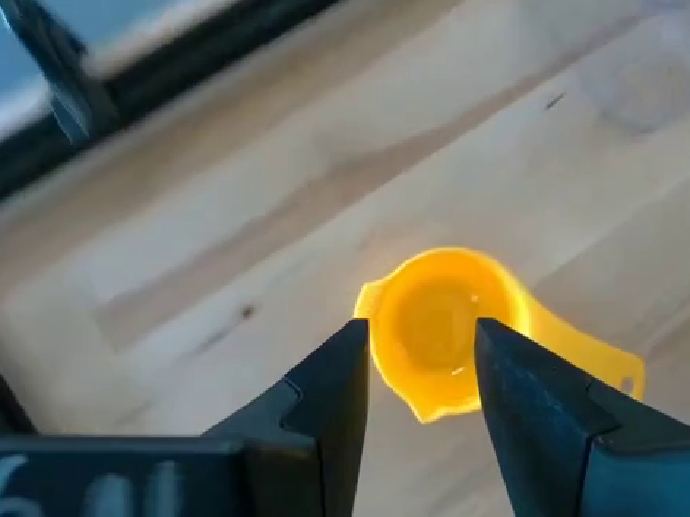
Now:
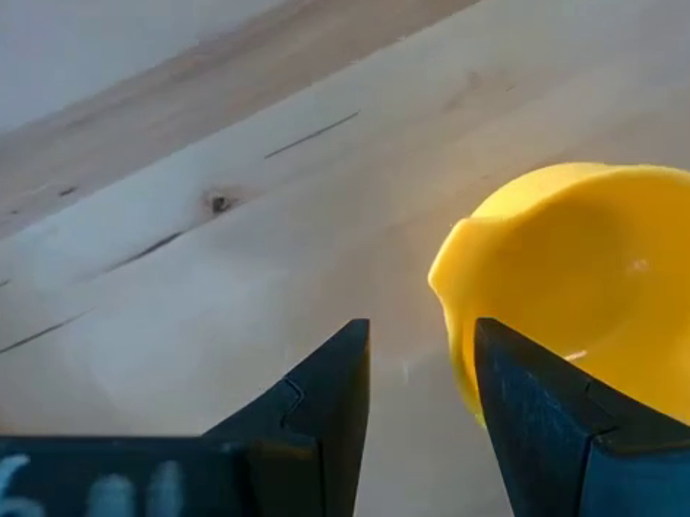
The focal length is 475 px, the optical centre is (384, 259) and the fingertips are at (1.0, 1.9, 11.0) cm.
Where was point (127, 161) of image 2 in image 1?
[198, 296]
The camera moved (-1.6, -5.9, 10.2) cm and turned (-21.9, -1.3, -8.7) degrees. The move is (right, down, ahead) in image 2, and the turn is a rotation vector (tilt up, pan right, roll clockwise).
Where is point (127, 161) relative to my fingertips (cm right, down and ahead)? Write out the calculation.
Match in image 1: (198, 296)
Lens distortion: small
Without the rotation = (198, 296) rotated by (21.9, 1.3, 8.7) degrees = (211, 81)
Parallax in x = 211 - 127 = 84 px
Pixels from centre = 211 - 384 = -173 px
Depth = (focal length * move right - pixels from centre * move ahead) / parallax = (475 * (-1.6) - (-173) * 10.2) / 84 = (-760 - (-1764.6)) / 84 = 1004.6 / 84 = 12.0 cm
Right of the camera = (x - centre x) * depth / focal length = (127 - 384) * 12.0 / 475 = -6.5 cm
Down from the camera = (y - centre y) * depth / focal length = (161 - 259) * 12.0 / 475 = -2.5 cm
From the fingertips = (right, down, depth) - fingertips = (-6.5, -2.5, 12.0) - (1.0, 1.9, 11.0) = (-7.5, -4.4, 1.0) cm
If I closed now, would that point be between the fingertips? no
